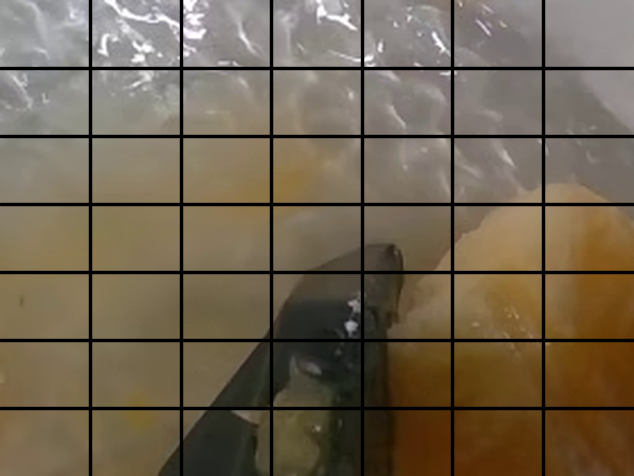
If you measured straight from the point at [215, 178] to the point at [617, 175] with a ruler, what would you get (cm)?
~4.8 centimeters
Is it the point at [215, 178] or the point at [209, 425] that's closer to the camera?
It's the point at [209, 425].
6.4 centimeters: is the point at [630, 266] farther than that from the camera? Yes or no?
Yes.
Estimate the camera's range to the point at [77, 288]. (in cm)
I'd estimate 10.5 centimeters.
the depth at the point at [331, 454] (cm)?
6.9 centimeters, roughly.
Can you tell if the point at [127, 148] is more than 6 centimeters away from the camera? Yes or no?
Yes.
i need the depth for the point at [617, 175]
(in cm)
Close to 10.5 centimeters.
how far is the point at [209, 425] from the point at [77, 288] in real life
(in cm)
Close to 3.5 centimeters.
